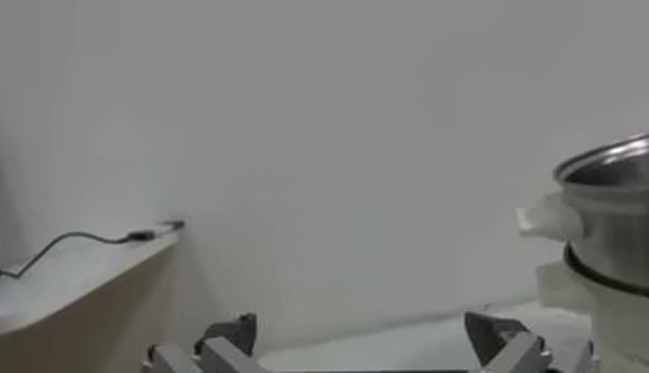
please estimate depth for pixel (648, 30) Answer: 65.4 cm
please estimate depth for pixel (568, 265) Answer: 40.8 cm
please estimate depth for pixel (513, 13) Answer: 67.5 cm
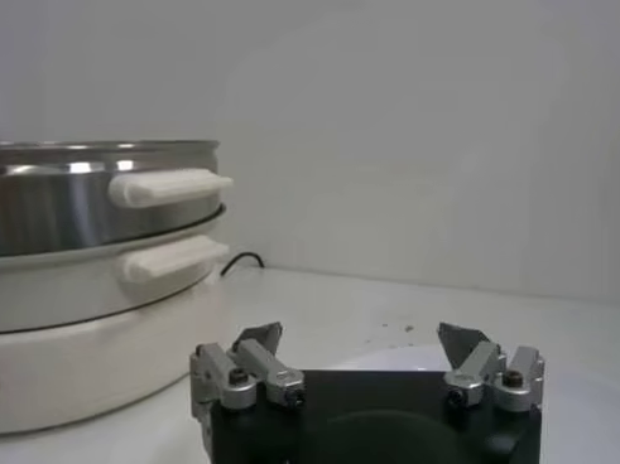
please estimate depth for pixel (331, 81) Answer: 61.5 cm
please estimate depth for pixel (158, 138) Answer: 76.6 cm
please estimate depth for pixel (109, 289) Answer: 32.9 cm
